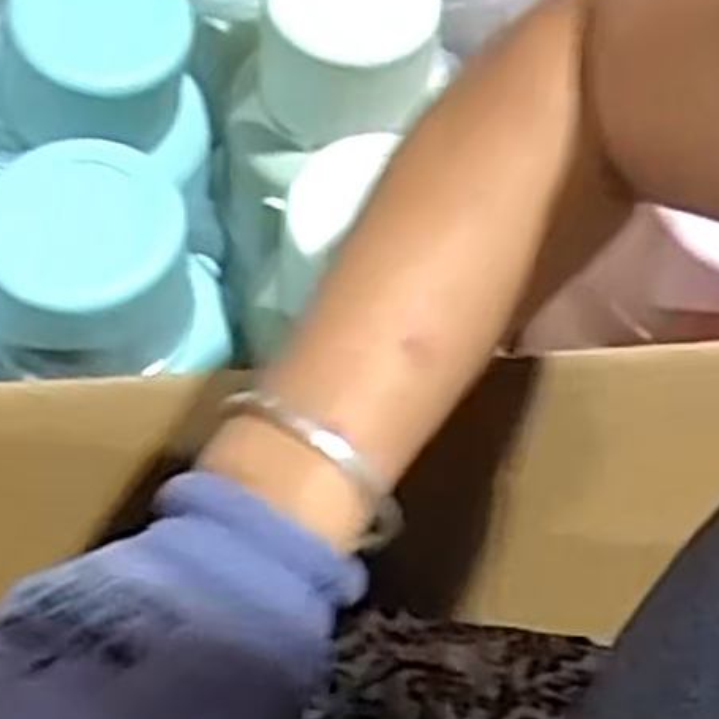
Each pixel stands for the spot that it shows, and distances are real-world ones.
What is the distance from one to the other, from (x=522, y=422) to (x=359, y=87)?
0.307 meters

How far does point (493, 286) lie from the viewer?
0.382 metres

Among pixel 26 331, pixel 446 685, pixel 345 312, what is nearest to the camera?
pixel 345 312

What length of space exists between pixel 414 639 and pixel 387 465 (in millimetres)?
164

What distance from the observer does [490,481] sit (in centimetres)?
59.9

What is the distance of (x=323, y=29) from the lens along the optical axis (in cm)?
67.6

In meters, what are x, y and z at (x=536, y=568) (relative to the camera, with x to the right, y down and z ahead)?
(0.086, 0.101, 0.620)

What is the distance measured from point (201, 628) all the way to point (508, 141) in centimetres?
18.0

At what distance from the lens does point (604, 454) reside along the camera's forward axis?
0.595 meters

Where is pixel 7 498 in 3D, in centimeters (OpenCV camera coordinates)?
(-15.4, 6.0, 53.5)

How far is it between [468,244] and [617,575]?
0.955 feet

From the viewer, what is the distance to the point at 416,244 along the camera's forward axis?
15.43 inches

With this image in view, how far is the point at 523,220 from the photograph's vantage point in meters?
0.384

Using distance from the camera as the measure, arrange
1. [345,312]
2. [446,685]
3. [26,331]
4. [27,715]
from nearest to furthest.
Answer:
[27,715], [345,312], [446,685], [26,331]

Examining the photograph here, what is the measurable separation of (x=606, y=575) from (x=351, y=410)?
0.985 feet

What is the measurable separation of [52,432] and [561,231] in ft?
0.819

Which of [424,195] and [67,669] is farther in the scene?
[424,195]

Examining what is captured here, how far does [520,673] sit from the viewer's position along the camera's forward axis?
49.9 cm

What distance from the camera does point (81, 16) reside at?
2.136 ft

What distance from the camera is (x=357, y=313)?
0.383m

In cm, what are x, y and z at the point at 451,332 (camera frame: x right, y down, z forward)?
(2.8, -0.9, 37.8)

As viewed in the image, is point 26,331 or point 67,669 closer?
point 67,669

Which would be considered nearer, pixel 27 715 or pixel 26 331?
pixel 27 715
